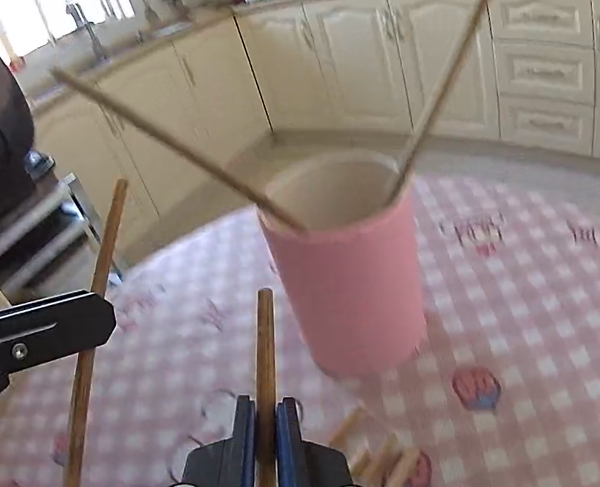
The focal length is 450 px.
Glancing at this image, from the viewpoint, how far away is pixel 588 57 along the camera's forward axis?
4.201 ft

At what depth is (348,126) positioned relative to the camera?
2.141 metres

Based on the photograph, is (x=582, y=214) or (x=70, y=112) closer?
(x=582, y=214)

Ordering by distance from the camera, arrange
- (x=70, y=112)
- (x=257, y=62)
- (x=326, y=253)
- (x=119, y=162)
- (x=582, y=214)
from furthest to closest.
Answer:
1. (x=257, y=62)
2. (x=119, y=162)
3. (x=70, y=112)
4. (x=582, y=214)
5. (x=326, y=253)

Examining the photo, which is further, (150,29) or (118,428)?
(150,29)

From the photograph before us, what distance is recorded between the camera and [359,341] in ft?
0.800

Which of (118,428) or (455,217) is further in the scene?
(455,217)

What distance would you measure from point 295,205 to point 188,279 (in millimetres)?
176

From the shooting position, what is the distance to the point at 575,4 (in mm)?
1192

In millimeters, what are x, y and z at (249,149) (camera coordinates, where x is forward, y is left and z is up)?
(2278, 254, 486)

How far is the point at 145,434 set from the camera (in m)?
0.261

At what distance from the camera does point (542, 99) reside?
4.934 ft

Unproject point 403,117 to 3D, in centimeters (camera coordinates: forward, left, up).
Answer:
(193.7, -46.8, 57.1)

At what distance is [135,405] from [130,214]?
1.572 metres

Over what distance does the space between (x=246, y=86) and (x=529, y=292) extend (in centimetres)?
211.2

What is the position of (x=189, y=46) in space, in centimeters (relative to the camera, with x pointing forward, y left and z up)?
(183.4, 46.9, 89.3)

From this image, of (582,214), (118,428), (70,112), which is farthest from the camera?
(70,112)

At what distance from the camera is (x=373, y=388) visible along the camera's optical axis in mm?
254

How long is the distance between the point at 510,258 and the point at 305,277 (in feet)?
0.585

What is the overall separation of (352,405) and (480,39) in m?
1.673

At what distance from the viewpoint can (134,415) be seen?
276mm

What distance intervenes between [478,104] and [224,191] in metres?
1.202

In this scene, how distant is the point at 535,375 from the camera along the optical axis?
0.229 meters
